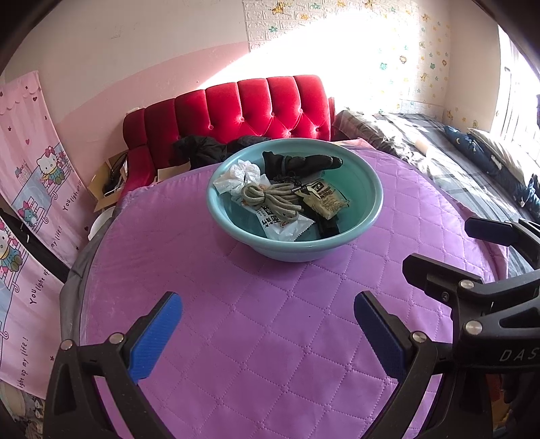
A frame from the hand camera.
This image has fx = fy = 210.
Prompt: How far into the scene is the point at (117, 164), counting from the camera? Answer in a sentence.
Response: Measured from the camera, the point at (117, 164) is 40.3 inches away.

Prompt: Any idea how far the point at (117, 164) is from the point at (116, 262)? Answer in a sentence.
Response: The real-world distance between the point at (117, 164) and the point at (116, 262) is approximately 42.1 inches.

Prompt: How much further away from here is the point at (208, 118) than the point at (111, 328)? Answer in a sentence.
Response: Along the optical axis, the point at (208, 118) lies beyond the point at (111, 328) by 28.9 inches.

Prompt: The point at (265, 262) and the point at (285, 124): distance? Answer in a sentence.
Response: The actual distance between the point at (265, 262) and the point at (285, 124) is close to 40.6 inches.

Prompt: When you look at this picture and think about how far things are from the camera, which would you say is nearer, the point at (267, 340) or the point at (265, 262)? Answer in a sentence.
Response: Weighing the point at (267, 340) against the point at (265, 262) for camera distance, the nearer is the point at (267, 340).

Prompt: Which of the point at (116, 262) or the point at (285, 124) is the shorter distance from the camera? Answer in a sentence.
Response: Between the point at (116, 262) and the point at (285, 124), the one more in the foreground is the point at (116, 262).

